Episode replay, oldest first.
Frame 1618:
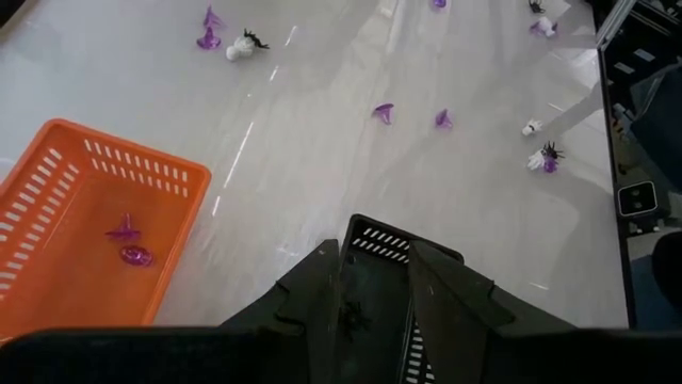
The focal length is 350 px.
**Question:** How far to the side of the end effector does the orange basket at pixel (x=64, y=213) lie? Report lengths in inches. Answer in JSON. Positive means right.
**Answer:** {"right_in": -9.0}

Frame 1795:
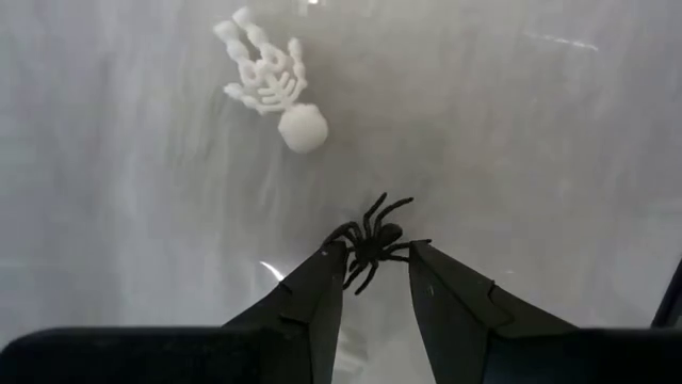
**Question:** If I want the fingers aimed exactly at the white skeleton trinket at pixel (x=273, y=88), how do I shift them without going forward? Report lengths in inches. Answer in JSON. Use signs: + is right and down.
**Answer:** {"right_in": -1.0, "down_in": -2.0}

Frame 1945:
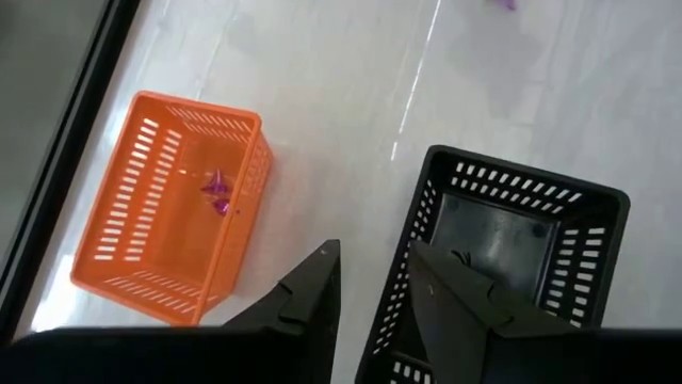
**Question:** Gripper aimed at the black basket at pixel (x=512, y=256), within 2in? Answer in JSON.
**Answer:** {"value": false}

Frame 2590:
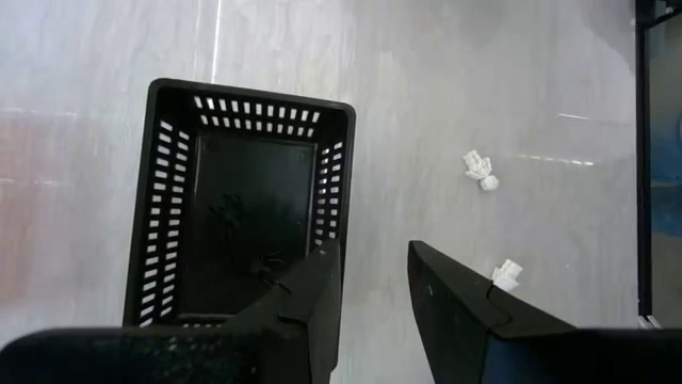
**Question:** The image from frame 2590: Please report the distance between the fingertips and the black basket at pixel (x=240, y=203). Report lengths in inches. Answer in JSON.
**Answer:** {"value_in": 5.9}

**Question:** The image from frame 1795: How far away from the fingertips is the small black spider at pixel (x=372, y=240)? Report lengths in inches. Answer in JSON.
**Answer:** {"value_in": 0.3}

